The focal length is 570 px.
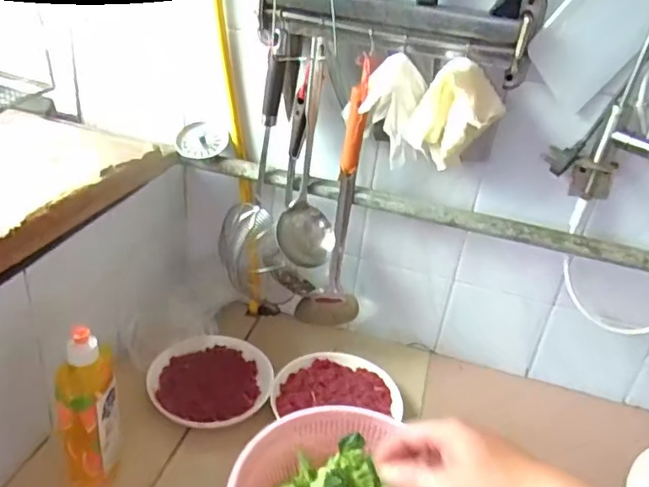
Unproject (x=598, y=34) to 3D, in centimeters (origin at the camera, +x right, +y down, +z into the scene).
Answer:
(31.1, -23.7, 64.3)

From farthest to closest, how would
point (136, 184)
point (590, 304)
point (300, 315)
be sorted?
point (300, 315)
point (590, 304)
point (136, 184)

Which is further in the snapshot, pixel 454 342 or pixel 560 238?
pixel 454 342

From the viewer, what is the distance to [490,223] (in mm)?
739

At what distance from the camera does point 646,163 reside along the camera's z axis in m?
0.707

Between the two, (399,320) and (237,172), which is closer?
(237,172)

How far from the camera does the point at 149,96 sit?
2.793 feet

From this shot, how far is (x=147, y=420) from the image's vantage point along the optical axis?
0.737 m

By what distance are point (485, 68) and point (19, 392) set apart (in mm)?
661

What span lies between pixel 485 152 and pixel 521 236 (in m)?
0.125

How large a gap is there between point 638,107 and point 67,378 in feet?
2.356

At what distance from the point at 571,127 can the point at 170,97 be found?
0.557 meters

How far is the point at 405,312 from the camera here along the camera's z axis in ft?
3.034

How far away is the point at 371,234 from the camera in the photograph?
0.861 m

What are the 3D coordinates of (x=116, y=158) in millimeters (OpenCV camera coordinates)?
(-258, -105, 705)

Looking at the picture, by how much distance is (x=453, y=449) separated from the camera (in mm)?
414

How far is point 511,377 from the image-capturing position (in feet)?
2.950

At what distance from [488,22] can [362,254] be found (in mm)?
384

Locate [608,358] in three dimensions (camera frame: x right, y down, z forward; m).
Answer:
(0.423, 0.171, 0.845)

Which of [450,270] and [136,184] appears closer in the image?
[136,184]

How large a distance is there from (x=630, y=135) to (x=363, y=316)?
1.563 feet

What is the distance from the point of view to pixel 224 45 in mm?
767

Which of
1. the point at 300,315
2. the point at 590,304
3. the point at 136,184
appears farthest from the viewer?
the point at 300,315
